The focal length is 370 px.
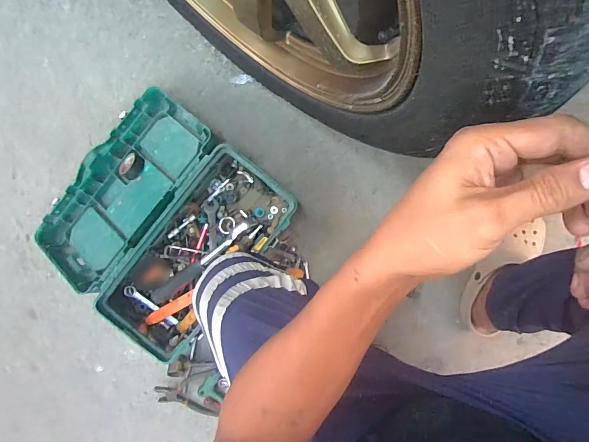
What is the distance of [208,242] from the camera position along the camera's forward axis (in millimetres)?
710

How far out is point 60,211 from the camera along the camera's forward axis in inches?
28.04

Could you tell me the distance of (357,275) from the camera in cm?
24.1

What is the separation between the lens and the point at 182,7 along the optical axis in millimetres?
652

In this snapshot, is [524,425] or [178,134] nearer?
[524,425]

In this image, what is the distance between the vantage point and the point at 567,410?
1.302 ft

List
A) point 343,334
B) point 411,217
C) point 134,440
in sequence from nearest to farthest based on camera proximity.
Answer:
point 411,217 → point 343,334 → point 134,440

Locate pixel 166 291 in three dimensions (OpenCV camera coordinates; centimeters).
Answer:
(-24.3, 13.5, 72.1)

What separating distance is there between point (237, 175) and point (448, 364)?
57.5 centimetres

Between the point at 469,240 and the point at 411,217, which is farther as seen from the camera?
the point at 411,217

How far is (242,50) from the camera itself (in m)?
0.637

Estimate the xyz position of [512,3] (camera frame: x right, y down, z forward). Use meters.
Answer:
(0.106, -0.105, 0.178)

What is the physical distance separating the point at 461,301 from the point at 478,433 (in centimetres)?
34.0

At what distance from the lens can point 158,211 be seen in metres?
0.643

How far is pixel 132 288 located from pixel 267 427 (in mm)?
485

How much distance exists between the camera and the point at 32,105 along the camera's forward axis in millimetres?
729

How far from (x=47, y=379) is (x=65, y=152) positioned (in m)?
0.465

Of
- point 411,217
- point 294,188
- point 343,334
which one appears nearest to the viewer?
point 411,217

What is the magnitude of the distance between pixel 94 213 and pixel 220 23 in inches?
16.52

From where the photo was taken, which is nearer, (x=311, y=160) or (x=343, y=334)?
(x=343, y=334)

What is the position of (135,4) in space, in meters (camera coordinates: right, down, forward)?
(-0.302, -0.411, 0.722)

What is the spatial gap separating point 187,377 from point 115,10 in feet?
2.364

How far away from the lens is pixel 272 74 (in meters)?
0.628
